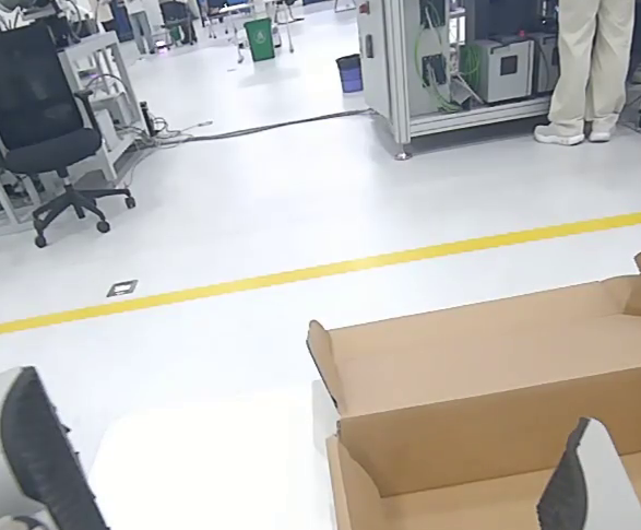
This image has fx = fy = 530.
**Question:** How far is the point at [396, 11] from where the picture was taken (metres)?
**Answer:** 2.93

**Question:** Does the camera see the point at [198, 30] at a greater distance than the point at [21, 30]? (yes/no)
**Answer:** yes

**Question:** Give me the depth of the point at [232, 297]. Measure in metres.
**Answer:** 2.09

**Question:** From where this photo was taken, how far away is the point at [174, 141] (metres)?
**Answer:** 4.40

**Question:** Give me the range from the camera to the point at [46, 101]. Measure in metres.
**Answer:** 3.09

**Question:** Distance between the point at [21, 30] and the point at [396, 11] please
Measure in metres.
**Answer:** 1.96

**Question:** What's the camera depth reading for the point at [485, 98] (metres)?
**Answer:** 3.18

